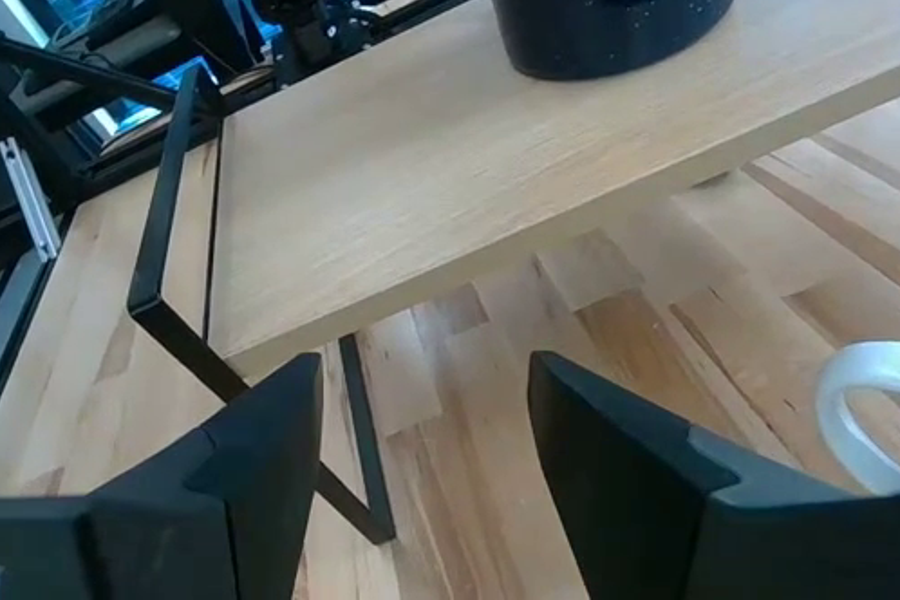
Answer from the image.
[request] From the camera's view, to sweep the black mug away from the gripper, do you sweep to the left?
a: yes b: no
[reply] b
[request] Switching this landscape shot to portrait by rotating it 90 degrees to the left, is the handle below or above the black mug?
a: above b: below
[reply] a
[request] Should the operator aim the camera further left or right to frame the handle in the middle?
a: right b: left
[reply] a
